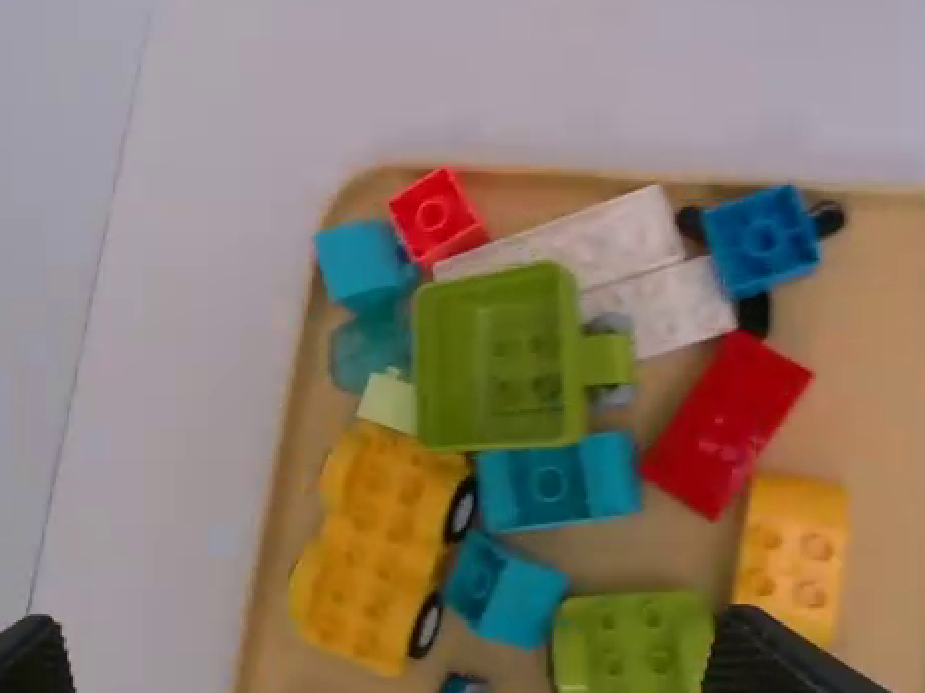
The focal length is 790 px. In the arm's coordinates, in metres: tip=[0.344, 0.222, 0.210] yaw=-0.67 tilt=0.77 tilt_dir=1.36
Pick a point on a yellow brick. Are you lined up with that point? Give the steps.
Yellow brick: at (793, 555)
Where the gripper would land if lowered straight down: (628, 578)
Error right in the image ≈ 0.057 m
Error up in the image ≈ 0.010 m
Image right, in the arm's axes = (cos(yaw), sin(yaw)) = (cos(-0.67), sin(-0.67)) = (0.784, -0.621)
Image up, in the arm's axes = (-sin(yaw), cos(yaw)) = (0.621, 0.784)
Move = error right × image right + error up × image up = 0.057 × (0.784, -0.621) + 0.010 × (0.621, 0.784) = (0.051, -0.028) m
Goal = tip + move = (0.344, 0.222) + (0.051, -0.028) = (0.395, 0.194) m
Length of the move = √(0.051² + (-0.028)²) = 0.058 m
Lined up (within 0.02 m)? 0.058 ≥ 0.02, so no
